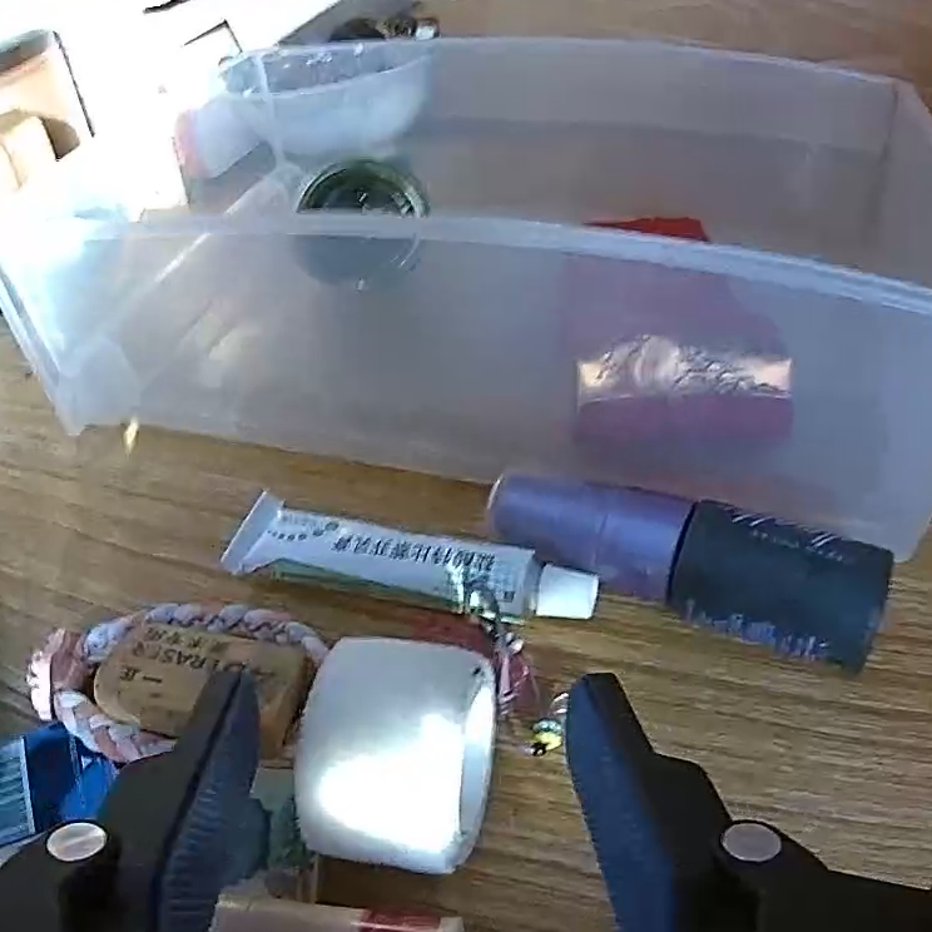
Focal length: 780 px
**Question:** Looking at the bottle @ x=779, y=584, how wide is it?
**Answer:** about 2.2 cm

**Question:** In this picture, how far from the camera is the bottle @ x=779, y=584?
**Answer:** about 13.5 cm

